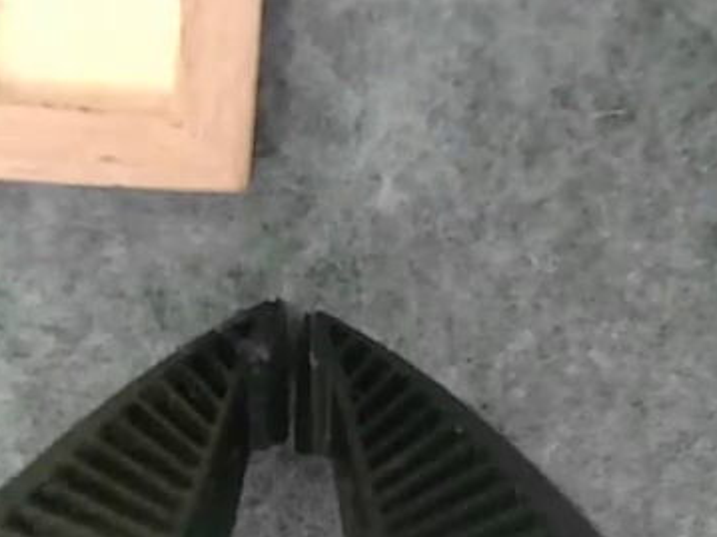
**Which has the larger depth value, the spot at (682, 396) or the spot at (180, 430)? Answer in a sentence.**
Of the spot at (682, 396) and the spot at (180, 430), the one with the larger depth is the spot at (682, 396).

**Which has the larger depth value, the spot at (110, 508) or the spot at (602, 12)? Answer in a sentence.**
Of the spot at (110, 508) and the spot at (602, 12), the one with the larger depth is the spot at (602, 12).

**I need to know if the spot at (478, 460) is closer than 4 centimetres to the camera.**
nope

**What's the distance from my viewpoint to the spot at (346, 394)? (in centimeters) Answer in a sentence.**
The spot at (346, 394) has a depth from the camera of 10.6 centimetres.

**please estimate depth for the spot at (206, 338)
(in centimeters) Answer in a sentence.**
From where the picture was taken, the spot at (206, 338) is about 11.0 centimetres away.

**Any idea how far the spot at (110, 508) is from the spot at (478, 460)? (in centimeters) Answer in a sentence.**
Taking depth into account, the spot at (110, 508) and the spot at (478, 460) are 3.8 centimetres apart.

